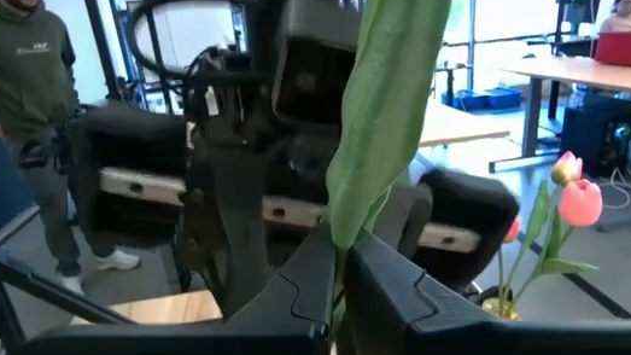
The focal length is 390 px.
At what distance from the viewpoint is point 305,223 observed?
0.166m

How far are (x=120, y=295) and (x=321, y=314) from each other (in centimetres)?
244.2

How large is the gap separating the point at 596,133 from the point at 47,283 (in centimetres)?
358.7

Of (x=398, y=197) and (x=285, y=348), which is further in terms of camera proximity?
(x=398, y=197)

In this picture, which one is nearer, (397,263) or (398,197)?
(397,263)

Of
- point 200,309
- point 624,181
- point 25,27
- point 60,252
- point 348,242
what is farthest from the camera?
point 624,181

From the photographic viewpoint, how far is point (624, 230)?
236.9cm

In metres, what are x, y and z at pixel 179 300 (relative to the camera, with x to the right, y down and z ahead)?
(-0.267, 0.239, 0.760)

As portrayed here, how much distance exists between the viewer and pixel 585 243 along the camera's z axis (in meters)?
2.289

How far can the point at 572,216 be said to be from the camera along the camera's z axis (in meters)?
0.373

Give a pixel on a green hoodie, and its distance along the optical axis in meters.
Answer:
[13,67], 1.609 meters

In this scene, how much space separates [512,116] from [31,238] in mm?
4940

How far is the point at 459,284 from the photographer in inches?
7.64

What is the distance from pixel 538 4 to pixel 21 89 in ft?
14.316

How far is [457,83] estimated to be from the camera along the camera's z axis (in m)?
4.809

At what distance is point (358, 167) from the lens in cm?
9.3

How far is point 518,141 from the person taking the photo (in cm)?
394.0

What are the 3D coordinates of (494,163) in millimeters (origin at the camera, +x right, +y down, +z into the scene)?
(1558, -122, 3445)
